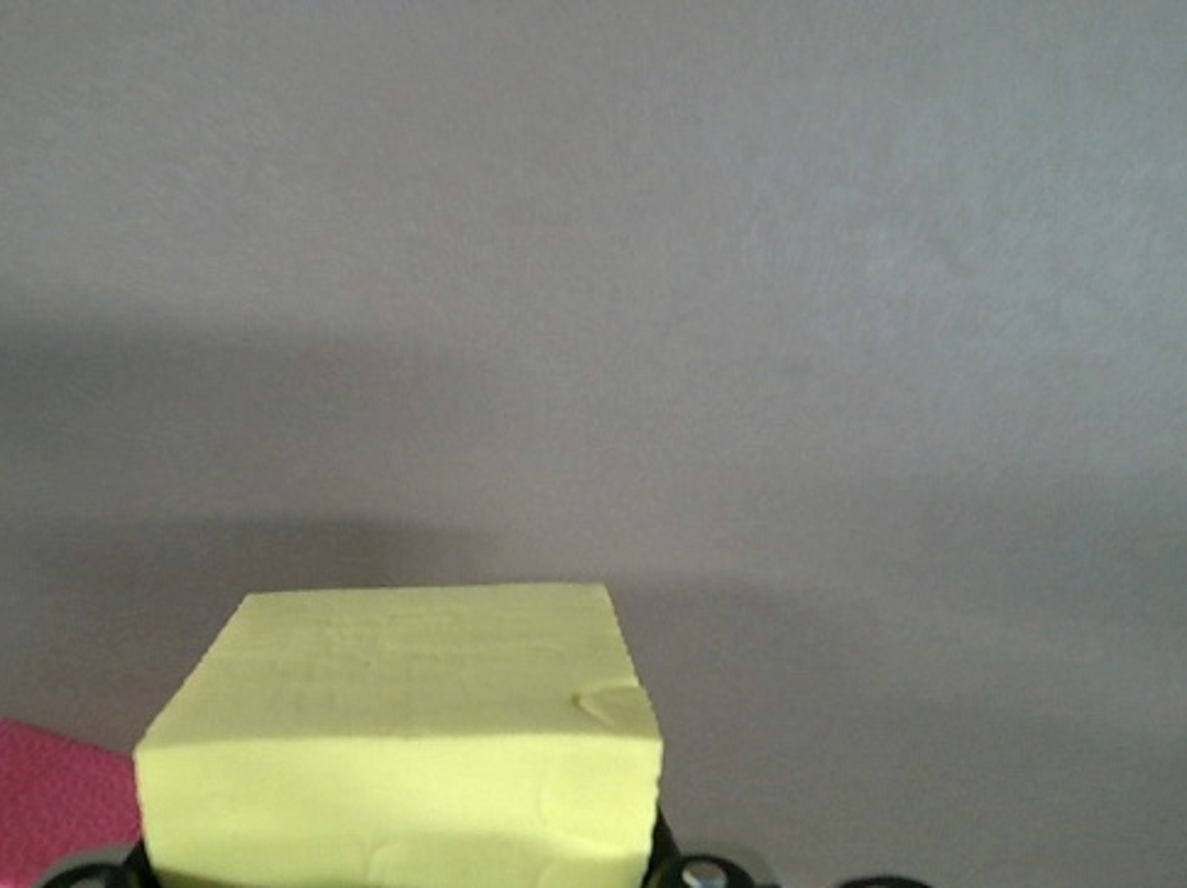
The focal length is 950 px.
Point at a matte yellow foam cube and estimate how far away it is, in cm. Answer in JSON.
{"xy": [397, 784], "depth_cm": 11.6}
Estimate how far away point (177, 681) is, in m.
0.25
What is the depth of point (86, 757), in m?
0.26
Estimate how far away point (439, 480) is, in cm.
23.9
